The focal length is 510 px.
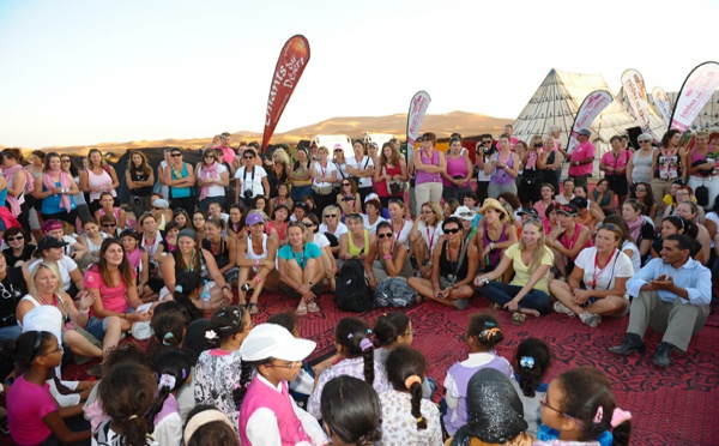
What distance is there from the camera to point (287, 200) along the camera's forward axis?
8.21m

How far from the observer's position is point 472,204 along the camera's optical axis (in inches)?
263

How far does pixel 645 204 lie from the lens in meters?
6.42

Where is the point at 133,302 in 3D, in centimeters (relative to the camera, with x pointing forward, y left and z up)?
(480, 214, -75)

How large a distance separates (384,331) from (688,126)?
8818 millimetres

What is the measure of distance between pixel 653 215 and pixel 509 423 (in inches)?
214

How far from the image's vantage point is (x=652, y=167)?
7.44 m

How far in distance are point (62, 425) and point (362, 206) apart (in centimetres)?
595

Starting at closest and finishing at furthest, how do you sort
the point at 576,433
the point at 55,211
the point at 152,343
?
the point at 576,433 → the point at 152,343 → the point at 55,211

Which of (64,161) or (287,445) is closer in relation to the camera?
(287,445)

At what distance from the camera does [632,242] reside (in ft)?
16.3

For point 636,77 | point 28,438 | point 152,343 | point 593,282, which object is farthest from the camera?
point 636,77

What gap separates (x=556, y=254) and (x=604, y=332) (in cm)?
133

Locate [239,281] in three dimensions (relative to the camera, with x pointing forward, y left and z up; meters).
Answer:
(5.79, 1.38, -0.66)

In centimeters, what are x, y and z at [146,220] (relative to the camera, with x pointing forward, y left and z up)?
(585, 245, 3)

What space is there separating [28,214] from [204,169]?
2381mm

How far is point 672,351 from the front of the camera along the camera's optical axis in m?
4.00

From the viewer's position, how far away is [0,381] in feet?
12.2

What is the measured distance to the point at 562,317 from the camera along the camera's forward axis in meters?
4.90

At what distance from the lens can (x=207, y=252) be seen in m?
5.54

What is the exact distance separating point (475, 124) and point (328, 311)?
3140cm

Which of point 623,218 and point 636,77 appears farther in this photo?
point 636,77
